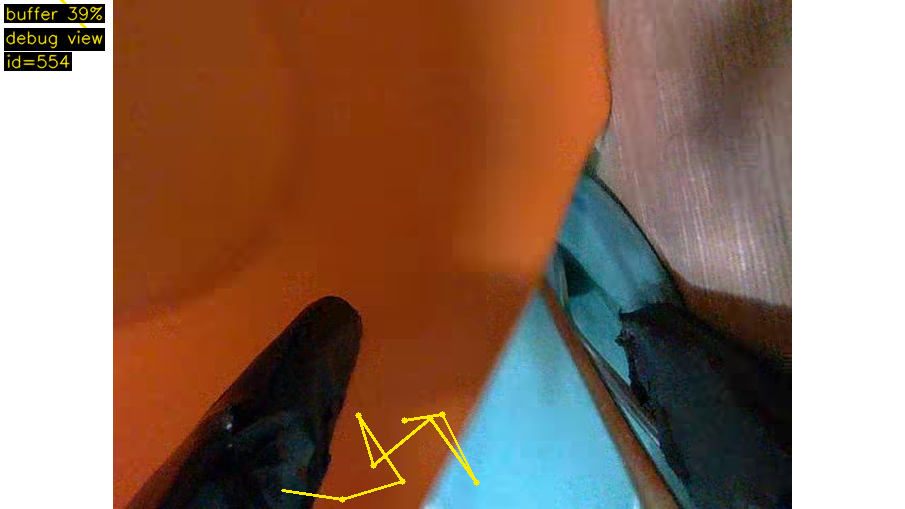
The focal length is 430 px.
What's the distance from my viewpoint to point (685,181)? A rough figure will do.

~4 inches

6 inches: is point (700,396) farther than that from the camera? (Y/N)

N

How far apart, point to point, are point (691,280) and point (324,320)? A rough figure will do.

~3 inches

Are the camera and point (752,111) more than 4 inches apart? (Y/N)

N

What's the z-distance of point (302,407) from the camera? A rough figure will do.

~3 inches

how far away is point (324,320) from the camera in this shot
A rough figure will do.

~3 inches

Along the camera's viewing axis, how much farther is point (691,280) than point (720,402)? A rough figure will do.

~1 inch

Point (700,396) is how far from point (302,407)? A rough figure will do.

~3 inches

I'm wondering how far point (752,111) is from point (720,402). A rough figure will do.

~2 inches

